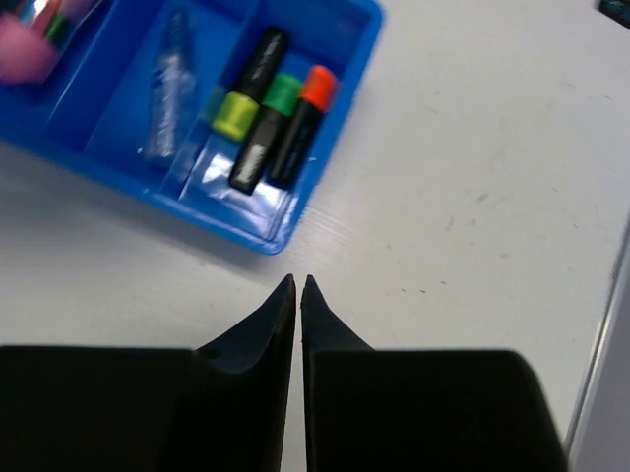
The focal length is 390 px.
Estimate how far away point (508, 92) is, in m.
0.384
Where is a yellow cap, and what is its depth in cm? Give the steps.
Position in the image: (237, 113)
Edge pixels: (226, 135), (245, 96)
Apparent size = √((245 − 226)² + (135 − 96)²) = 43 px
True size ≈ 3.5 cm
Distance = focal length × true size ÷ apparent size = 390 × 3.5 ÷ 43 = 31.7 cm
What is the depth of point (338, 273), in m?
0.338
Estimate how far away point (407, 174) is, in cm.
35.7
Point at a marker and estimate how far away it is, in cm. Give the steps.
Position in the image: (318, 92)
Edge pixels: (279, 187), (327, 70)
Apparent size = √((327 − 279)² + (187 − 70)²) = 126 px
True size ≈ 10.8 cm
Distance = focal length × true size ÷ apparent size = 390 × 10.8 ÷ 126 = 33.4 cm
